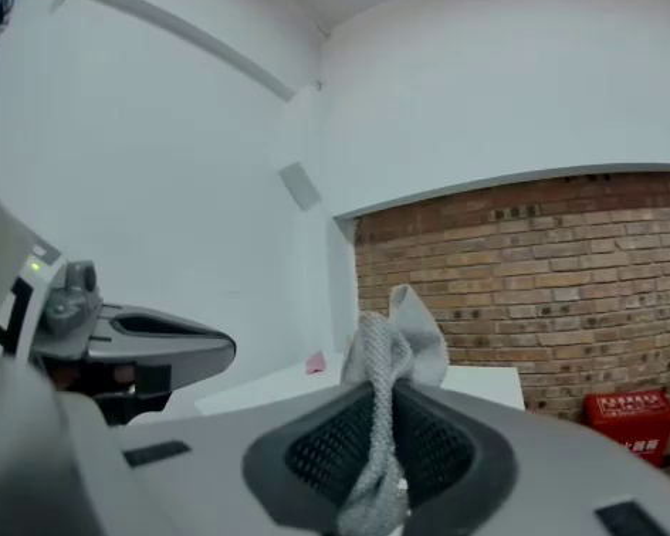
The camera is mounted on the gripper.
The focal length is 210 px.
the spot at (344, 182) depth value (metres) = 1.025
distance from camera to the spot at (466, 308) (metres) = 0.765
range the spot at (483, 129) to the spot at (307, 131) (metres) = 0.803
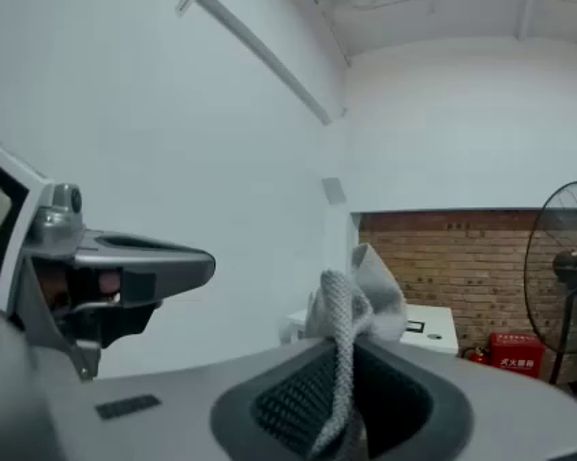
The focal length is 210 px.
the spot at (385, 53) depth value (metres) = 1.471
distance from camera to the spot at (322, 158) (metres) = 1.502
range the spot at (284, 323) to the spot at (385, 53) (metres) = 2.438
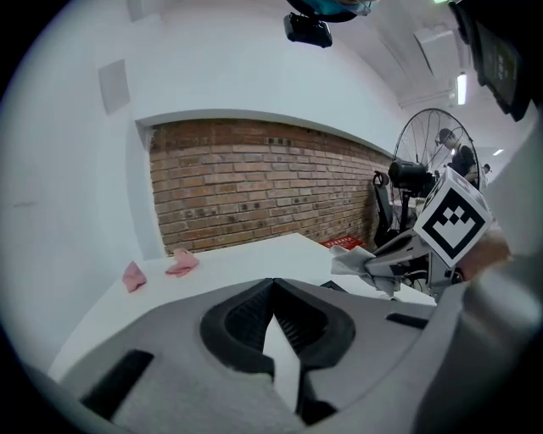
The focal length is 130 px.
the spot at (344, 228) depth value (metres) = 1.125
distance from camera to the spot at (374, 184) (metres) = 1.093
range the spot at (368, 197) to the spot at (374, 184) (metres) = 0.207
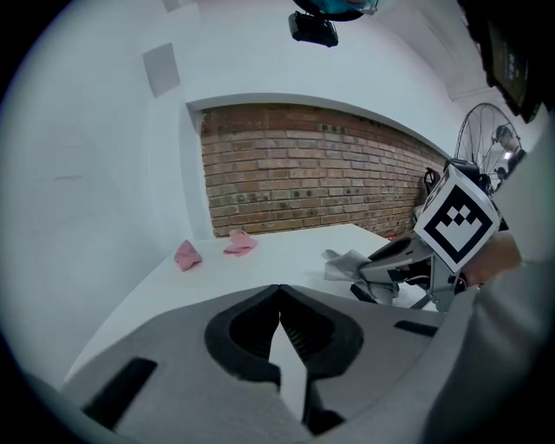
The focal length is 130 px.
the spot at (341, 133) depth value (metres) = 0.701
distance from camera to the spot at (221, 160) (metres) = 0.638
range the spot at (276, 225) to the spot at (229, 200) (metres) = 0.305
